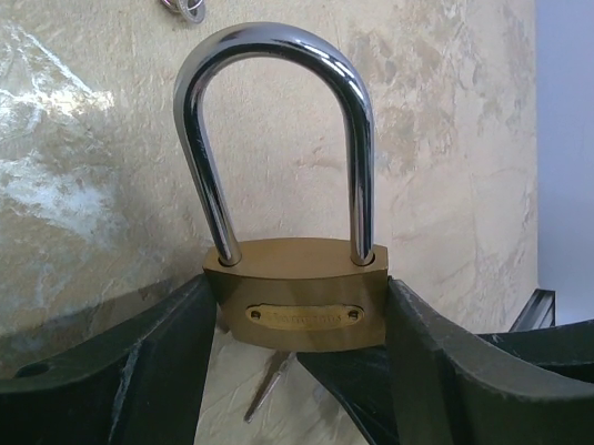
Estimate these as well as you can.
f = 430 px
Say the depth of the spot at pixel (30,320).
4.7 inches
depth of the spot at pixel (213,367)
6.5 inches
Depth estimate for the spot at pixel (362,423), please.
6.8 inches
Need to know if the spot at pixel (56,61) is further from the camera than the spot at pixel (111,440).
Yes
